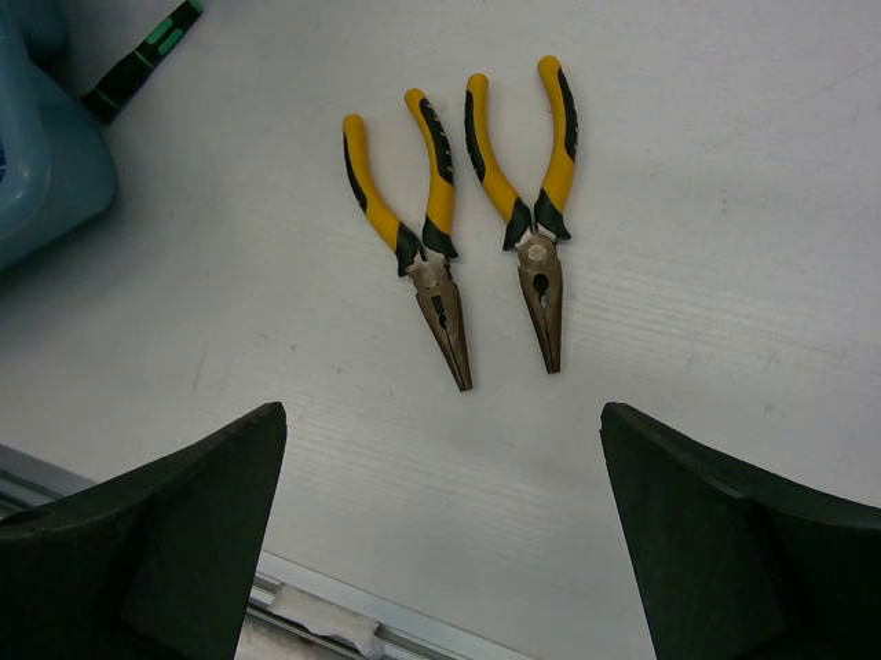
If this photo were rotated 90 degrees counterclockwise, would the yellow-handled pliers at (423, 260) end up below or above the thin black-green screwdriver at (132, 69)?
above
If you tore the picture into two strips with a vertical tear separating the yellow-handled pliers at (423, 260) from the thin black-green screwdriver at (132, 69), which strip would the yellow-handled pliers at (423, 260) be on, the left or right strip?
right
